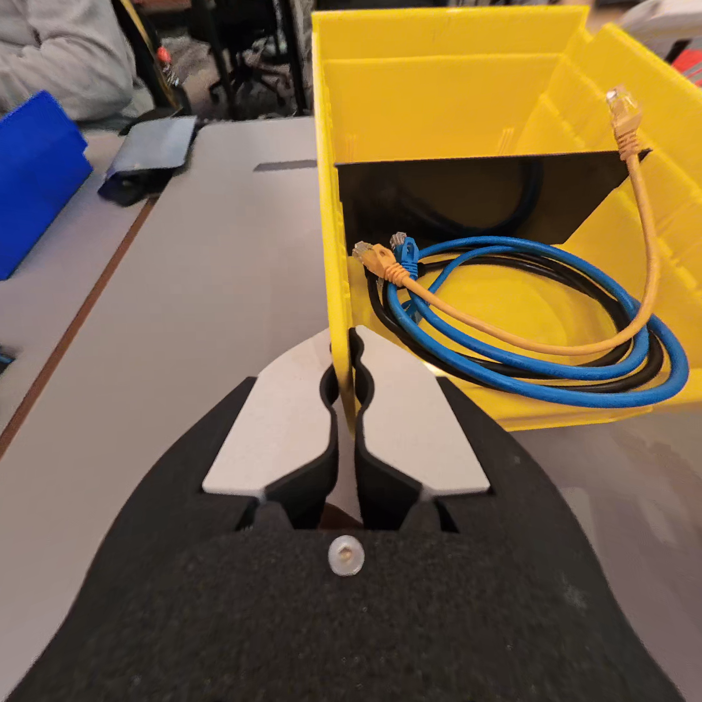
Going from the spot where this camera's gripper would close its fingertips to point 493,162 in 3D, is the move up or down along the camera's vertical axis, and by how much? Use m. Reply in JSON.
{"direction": "up", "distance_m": 0.104}

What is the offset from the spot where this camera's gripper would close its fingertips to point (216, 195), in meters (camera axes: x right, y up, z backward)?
(-0.180, 0.200, -0.254)

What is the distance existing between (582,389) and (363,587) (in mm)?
139

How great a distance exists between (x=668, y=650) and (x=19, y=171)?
2.317ft

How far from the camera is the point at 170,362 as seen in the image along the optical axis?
0.833ft

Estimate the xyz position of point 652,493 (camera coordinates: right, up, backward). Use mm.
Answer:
(183, -86, -179)

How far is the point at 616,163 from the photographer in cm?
18.5

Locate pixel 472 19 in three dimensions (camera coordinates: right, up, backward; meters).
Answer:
(0.090, 0.245, -0.218)

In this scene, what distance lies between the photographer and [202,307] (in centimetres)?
28.7

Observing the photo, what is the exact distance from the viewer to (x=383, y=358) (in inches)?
4.06

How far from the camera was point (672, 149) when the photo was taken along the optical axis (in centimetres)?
17.1

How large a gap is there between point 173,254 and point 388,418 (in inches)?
13.98

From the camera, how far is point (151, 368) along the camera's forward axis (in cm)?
25.2

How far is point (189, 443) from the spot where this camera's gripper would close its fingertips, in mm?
87

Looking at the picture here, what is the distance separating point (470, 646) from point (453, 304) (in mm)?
198

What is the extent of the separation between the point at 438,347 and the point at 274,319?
0.177m

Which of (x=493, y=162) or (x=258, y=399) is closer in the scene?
(x=258, y=399)

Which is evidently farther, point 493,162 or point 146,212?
point 146,212

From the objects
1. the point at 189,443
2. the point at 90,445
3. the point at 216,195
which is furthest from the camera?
the point at 216,195

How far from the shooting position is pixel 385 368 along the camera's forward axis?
0.324ft

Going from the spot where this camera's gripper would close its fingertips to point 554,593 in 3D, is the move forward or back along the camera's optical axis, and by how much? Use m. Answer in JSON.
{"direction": "back", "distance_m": 0.096}

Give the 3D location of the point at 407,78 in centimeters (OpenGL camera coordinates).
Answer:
(4.6, 22.2, -24.0)

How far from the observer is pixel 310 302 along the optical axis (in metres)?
0.281

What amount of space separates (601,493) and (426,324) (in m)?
0.148

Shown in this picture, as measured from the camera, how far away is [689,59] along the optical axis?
1.083ft

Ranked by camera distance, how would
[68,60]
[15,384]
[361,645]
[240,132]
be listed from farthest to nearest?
1. [68,60]
2. [240,132]
3. [15,384]
4. [361,645]

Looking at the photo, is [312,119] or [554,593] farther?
[312,119]
